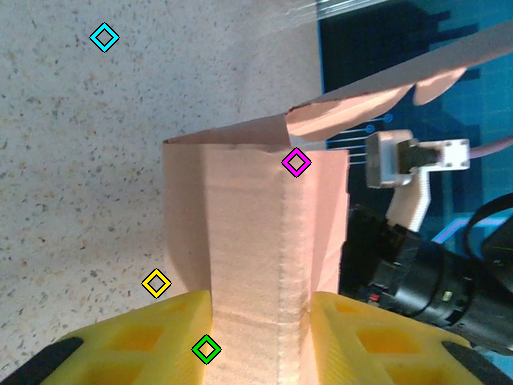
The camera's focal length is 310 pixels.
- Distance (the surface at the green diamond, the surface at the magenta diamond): 5.9 centimetres.
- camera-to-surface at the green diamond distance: 8.9 centimetres.
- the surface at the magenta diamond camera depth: 7.6 centimetres.
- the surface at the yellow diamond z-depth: 21.3 centimetres.
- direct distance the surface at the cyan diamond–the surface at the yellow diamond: 15.9 centimetres.
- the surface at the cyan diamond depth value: 18.5 centimetres.
